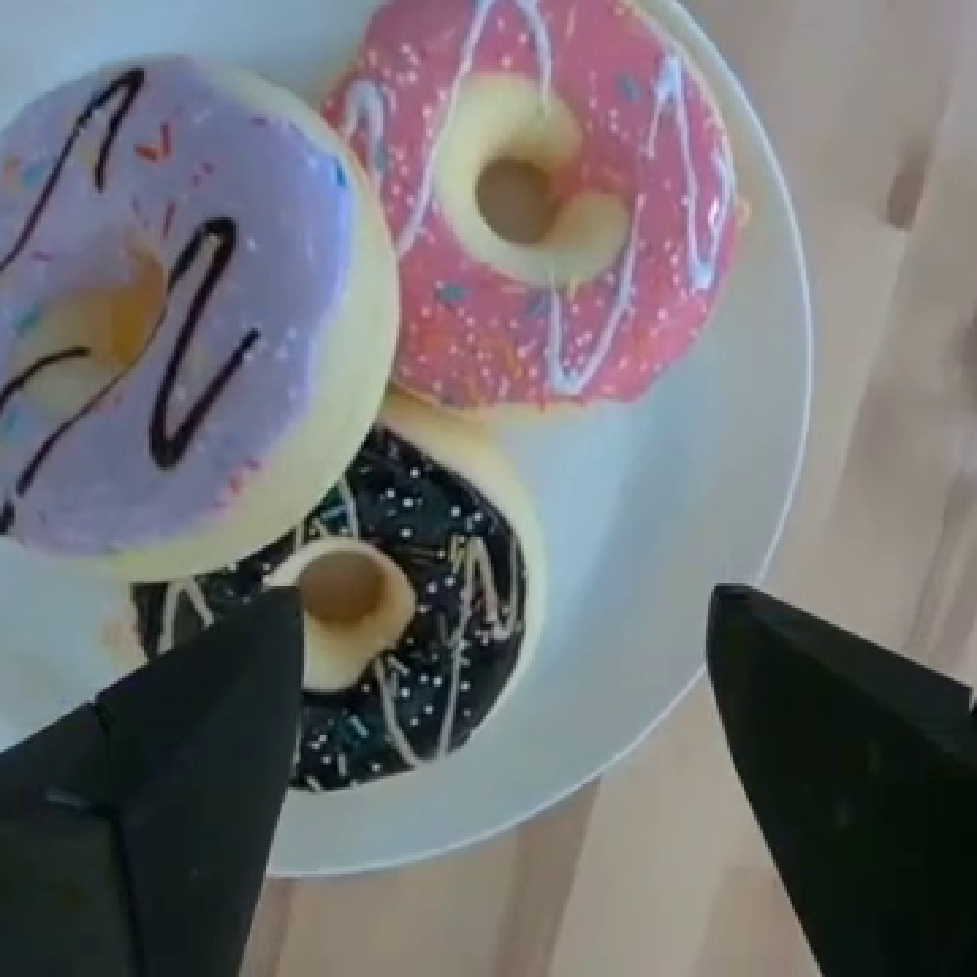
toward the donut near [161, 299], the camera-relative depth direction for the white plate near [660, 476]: closer
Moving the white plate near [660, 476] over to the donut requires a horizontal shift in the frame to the left.
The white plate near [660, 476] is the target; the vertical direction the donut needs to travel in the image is down.
